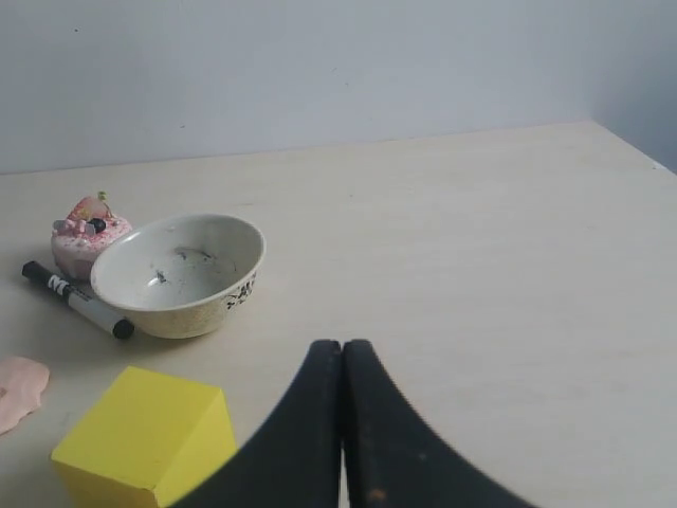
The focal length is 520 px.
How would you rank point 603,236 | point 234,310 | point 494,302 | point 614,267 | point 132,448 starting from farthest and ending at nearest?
point 603,236 > point 614,267 > point 494,302 > point 234,310 > point 132,448

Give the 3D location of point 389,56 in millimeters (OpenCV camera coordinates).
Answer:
(67, -220, 653)

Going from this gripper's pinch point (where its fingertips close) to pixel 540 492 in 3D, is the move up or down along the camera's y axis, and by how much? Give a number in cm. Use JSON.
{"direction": "down", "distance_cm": 10.5}

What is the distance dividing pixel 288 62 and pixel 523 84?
0.308 m

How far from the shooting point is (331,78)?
26.09 inches

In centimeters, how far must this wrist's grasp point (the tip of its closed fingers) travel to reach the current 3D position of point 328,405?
3.4

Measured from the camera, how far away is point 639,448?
30.3cm

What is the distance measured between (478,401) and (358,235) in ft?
0.716

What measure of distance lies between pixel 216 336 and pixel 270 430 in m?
0.331

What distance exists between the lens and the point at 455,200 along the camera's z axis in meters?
0.562

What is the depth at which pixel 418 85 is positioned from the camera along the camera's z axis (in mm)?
678

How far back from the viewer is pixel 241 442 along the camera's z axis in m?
0.316

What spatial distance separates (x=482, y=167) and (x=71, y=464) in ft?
1.712

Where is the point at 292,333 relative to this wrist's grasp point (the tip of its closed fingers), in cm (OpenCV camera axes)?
(-3.5, 4.3, 27.6)

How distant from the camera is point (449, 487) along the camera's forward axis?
0.064m

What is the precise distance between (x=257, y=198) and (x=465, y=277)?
0.262 metres

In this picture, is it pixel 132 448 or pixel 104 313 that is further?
pixel 104 313

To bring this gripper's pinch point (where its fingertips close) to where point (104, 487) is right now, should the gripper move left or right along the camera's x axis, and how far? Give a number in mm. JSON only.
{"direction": "left", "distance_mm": 105}

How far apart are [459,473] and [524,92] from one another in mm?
705

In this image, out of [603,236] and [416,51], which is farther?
[416,51]

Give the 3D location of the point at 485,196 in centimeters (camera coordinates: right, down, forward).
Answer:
(16.1, -4.0, 56.5)

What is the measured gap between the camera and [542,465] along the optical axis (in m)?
0.296

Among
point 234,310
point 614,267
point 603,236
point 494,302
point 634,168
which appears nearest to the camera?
point 234,310

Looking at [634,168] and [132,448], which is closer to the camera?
[132,448]

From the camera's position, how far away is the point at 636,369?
352 mm

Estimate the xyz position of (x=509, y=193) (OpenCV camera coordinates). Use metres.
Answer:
(0.188, -0.044, 0.569)

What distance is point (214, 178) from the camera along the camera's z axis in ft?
2.126
